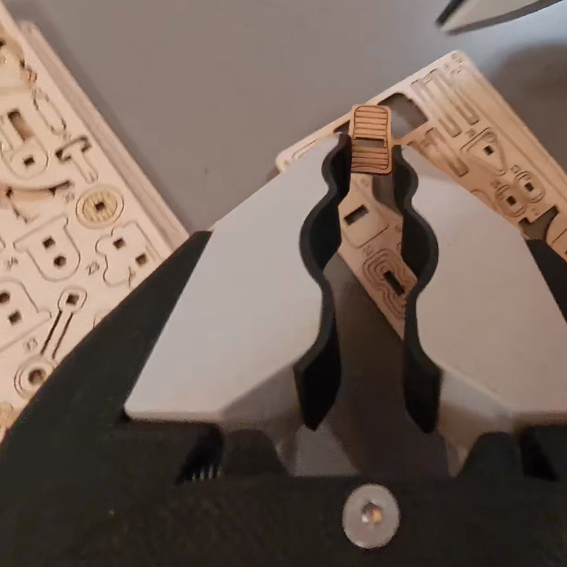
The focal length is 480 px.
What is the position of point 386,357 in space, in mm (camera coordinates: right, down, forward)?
(36, 23, 164)

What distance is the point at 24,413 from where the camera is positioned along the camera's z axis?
76 mm

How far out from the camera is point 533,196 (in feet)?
0.543

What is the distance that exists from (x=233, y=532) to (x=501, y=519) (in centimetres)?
2.8

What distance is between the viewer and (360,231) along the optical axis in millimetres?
168

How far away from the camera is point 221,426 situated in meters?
0.071

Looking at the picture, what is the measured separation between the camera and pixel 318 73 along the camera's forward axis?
18.0 cm

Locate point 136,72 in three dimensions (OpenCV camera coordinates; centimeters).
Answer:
(-5.4, -8.2, 18.4)

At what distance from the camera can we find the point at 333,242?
103mm

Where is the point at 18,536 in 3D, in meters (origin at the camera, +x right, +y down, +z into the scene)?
(-0.027, 0.025, 0.065)

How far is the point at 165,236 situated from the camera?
16.8cm

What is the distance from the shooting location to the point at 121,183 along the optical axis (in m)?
0.166

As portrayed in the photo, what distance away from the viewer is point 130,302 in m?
0.089
